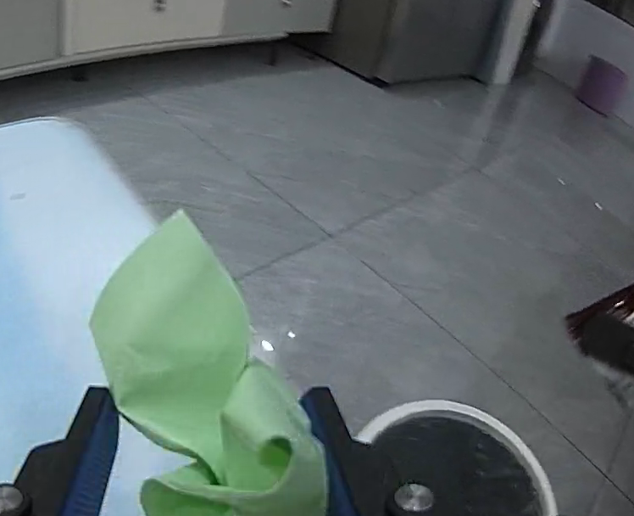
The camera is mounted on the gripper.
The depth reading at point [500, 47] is 8.3 ft.
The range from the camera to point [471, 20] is 7.5 ft.
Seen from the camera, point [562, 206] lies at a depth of 5.6 ft.
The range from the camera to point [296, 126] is 5.2 ft.
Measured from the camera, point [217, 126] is 4.8 ft away.
